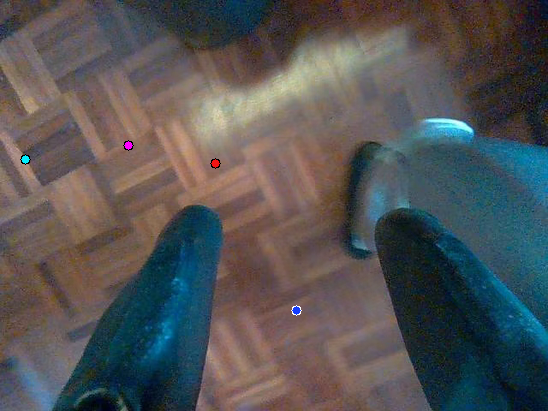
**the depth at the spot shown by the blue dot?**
The distance from the camera to the spot shown by the blue dot comes out to 25.5 inches.

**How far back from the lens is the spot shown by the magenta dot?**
The camera sees the spot shown by the magenta dot at a depth of 25.0 inches.

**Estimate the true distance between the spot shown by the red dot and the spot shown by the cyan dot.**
Measured in 3D, the distance from the spot shown by the red dot to the spot shown by the cyan dot is 14.8 inches.

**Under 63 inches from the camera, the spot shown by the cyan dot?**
yes

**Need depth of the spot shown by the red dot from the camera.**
From where the picture was taken, the spot shown by the red dot is about 24.6 inches away.

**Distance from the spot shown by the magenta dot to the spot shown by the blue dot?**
A string stretched from the spot shown by the blue dot to the spot shown by the magenta dot would measure 17.4 inches.

